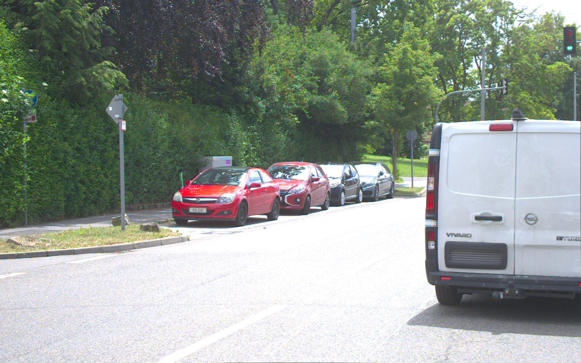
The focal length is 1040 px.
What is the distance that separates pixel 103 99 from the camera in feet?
89.1

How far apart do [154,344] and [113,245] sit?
10.0 meters

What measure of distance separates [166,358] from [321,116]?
37.0 meters

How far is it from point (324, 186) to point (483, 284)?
2106 centimetres

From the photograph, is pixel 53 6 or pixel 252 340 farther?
pixel 53 6

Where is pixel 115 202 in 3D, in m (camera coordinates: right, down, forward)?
(-4.52, 0.65, 27.03)

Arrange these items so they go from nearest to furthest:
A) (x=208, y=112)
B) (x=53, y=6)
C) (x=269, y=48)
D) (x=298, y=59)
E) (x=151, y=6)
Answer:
(x=53, y=6)
(x=151, y=6)
(x=208, y=112)
(x=269, y=48)
(x=298, y=59)

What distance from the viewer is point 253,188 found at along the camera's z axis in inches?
991

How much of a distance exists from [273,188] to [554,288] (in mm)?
17011

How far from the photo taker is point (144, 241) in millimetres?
19050

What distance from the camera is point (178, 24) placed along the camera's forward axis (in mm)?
28113

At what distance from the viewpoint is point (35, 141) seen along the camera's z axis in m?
22.7

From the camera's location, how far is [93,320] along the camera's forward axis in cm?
993

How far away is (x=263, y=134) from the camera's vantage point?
125ft

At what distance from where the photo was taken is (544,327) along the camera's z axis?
31.9 ft

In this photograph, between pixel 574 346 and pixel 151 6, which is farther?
pixel 151 6

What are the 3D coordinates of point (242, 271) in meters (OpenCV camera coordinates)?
(-0.63, 1.28, 14.21)

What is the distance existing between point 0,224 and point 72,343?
14326 millimetres

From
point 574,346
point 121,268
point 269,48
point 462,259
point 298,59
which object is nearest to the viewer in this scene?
point 574,346

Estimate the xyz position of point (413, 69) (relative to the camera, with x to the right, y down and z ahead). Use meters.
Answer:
(5.31, -4.58, 44.00)

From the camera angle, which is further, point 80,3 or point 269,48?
point 269,48

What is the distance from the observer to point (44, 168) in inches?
933

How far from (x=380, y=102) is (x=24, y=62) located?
22.5 metres
